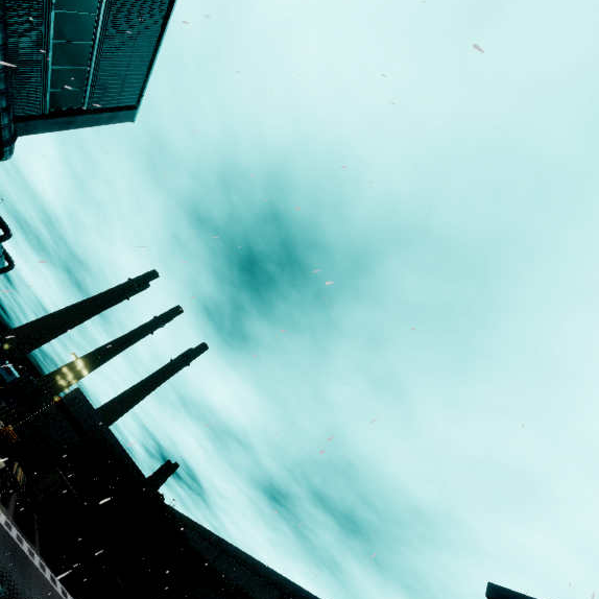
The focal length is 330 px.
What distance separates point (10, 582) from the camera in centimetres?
1840

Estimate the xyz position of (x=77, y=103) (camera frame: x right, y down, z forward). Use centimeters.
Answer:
(-974, -862, 1462)

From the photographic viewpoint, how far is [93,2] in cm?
1105

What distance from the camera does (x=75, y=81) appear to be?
13.5 meters

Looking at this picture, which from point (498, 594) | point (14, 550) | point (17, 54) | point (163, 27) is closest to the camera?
point (17, 54)

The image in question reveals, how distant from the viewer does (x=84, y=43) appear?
12.2m

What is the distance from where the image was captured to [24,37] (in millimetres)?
10685

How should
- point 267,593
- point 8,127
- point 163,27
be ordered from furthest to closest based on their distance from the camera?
point 267,593
point 163,27
point 8,127

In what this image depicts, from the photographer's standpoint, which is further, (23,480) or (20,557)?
(23,480)

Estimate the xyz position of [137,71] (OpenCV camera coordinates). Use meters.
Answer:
(-7.17, -10.09, 14.68)

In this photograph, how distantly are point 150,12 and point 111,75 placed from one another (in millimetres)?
3205

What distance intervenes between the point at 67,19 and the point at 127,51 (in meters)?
2.60

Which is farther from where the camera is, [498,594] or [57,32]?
[498,594]

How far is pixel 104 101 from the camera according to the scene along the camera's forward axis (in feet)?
50.0

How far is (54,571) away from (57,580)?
143 cm

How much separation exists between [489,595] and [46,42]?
105ft

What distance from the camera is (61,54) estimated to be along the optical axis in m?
12.1

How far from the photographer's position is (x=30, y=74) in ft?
39.3

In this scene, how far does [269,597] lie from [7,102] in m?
34.5

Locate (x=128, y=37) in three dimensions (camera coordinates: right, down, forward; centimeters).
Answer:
(-661, -1018, 1286)

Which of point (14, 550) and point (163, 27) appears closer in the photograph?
point (163, 27)

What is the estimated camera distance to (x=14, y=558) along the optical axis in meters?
21.6

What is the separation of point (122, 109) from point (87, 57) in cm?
334
